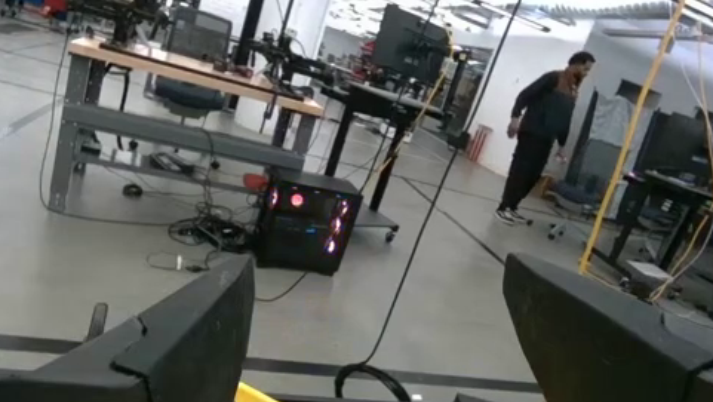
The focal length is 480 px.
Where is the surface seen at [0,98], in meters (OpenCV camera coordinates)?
(-2.838, -0.815, 3.637)

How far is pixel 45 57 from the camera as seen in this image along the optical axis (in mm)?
4798

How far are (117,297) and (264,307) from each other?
0.63 metres

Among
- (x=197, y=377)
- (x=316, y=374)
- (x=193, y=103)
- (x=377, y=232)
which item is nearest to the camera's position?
(x=197, y=377)

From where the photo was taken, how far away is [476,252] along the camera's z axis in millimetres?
3791

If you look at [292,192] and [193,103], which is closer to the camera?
[292,192]

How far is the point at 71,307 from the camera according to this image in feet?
5.76

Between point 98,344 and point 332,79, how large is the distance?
2.93 meters

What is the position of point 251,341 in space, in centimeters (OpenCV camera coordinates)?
(-42.5, 56.7, 193.1)

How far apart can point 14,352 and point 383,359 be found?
1.37 m

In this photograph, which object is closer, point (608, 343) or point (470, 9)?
point (608, 343)

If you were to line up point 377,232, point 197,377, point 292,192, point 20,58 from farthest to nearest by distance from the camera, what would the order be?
point 20,58, point 377,232, point 292,192, point 197,377

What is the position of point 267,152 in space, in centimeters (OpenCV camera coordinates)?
(-49.0, -26.9, 261.3)

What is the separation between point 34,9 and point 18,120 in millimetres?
2860

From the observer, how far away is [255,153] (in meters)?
2.60

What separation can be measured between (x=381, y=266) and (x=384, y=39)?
4.610 feet

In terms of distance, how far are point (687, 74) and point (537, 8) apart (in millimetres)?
1678

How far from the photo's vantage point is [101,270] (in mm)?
2026

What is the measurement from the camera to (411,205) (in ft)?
14.10

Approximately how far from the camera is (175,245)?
2430 millimetres

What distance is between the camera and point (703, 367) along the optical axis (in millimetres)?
61

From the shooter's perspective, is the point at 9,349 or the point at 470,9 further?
the point at 470,9

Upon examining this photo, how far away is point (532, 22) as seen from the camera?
553.7 centimetres
